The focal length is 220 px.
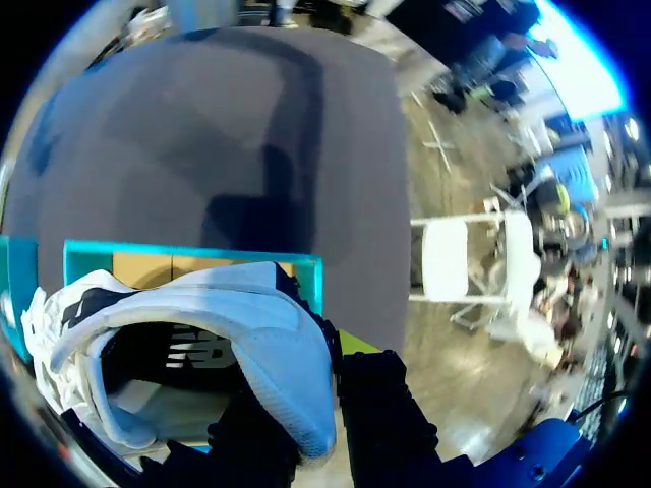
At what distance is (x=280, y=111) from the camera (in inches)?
14.06

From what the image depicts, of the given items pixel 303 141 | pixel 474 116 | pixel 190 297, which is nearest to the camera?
pixel 190 297

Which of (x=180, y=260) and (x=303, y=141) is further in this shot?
(x=303, y=141)

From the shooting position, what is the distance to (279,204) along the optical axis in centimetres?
35.4

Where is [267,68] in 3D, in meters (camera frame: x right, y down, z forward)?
(-0.129, -0.412, 0.349)

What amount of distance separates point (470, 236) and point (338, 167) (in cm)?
173.0

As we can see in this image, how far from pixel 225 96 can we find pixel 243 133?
0.376 ft

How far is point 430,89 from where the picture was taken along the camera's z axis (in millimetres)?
1544

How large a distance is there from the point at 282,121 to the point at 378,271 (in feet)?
1.140

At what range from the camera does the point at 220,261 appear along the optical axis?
0.316m

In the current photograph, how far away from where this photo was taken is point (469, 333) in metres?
1.571

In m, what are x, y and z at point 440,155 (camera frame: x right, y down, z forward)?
(0.999, -0.802, 1.512)

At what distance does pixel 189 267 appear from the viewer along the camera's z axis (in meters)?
0.302

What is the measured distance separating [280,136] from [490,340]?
8.825 feet

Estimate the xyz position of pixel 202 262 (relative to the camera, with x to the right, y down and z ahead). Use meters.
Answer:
(-0.195, 0.022, 0.308)

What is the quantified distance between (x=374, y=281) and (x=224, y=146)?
14.84 inches

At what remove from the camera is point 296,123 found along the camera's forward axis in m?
0.366

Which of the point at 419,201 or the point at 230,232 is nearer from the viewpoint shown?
the point at 230,232

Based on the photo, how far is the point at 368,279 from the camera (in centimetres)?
39.6

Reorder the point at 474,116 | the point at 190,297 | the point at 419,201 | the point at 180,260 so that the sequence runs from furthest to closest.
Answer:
the point at 474,116
the point at 419,201
the point at 180,260
the point at 190,297

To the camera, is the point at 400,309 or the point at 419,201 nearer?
the point at 400,309

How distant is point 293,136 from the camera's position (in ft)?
1.194

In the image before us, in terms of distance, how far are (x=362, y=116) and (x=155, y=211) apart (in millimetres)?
462
